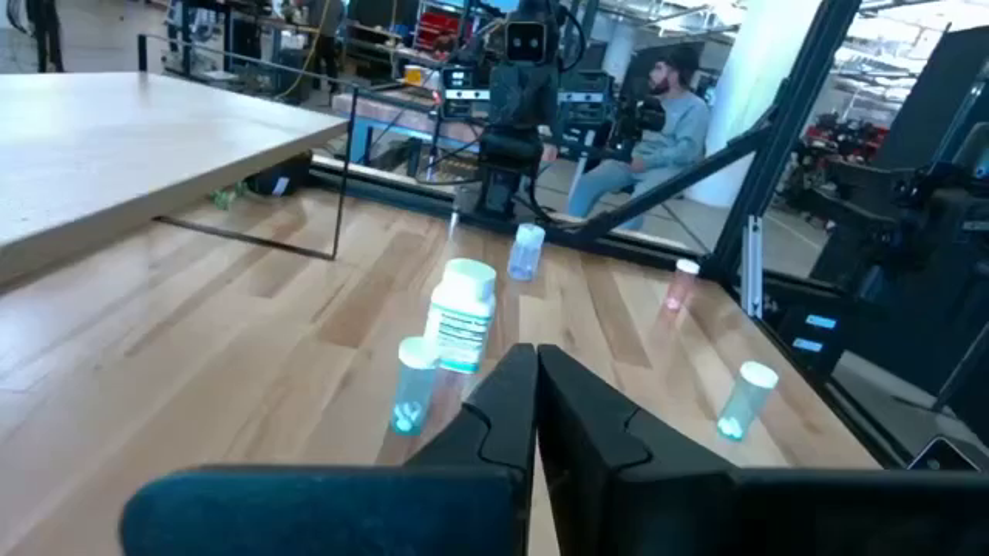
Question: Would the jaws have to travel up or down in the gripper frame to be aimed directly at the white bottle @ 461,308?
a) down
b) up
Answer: a

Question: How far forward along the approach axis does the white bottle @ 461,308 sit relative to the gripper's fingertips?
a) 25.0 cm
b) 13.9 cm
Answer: a

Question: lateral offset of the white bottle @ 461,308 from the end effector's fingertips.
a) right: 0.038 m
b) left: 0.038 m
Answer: b

